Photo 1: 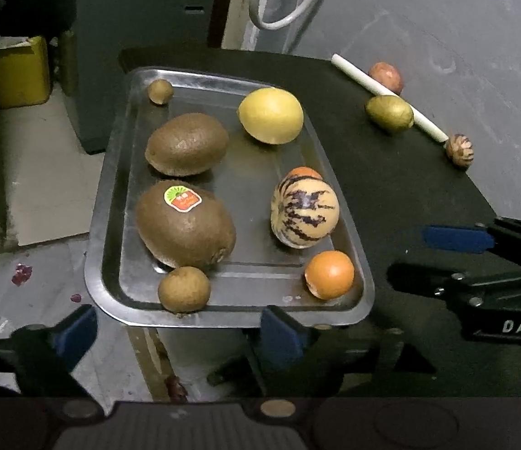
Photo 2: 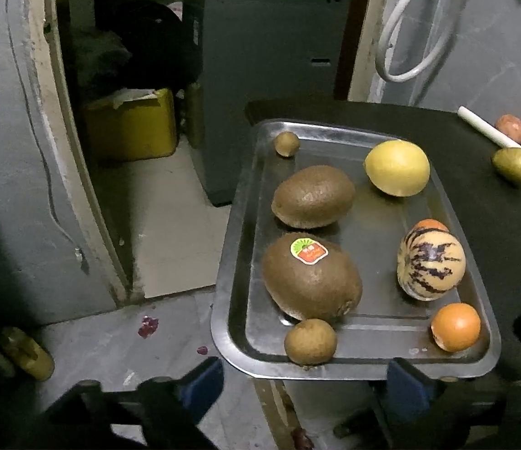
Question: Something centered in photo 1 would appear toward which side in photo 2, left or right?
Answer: Right.

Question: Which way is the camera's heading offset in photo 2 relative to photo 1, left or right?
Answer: Left.

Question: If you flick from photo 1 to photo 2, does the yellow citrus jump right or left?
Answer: Right.

